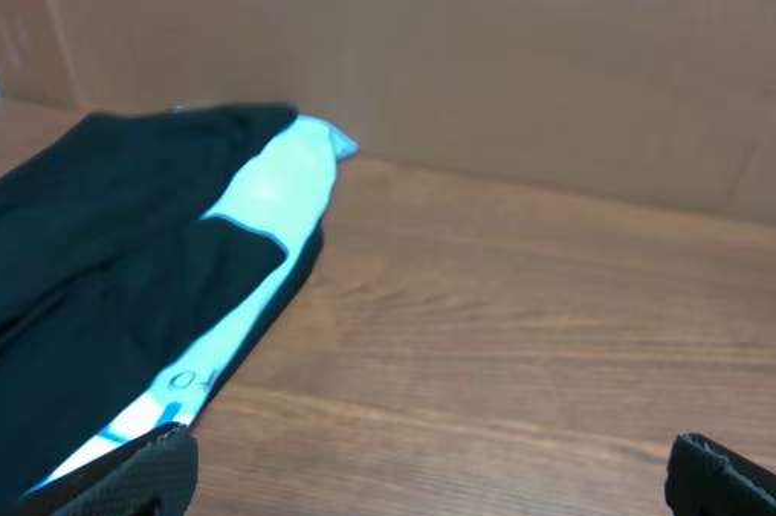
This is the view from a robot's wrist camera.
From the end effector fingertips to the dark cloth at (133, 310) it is 25.9 centimeters.
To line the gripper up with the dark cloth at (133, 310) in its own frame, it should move 17.5 centimeters to the left and 7.2 centimeters down.
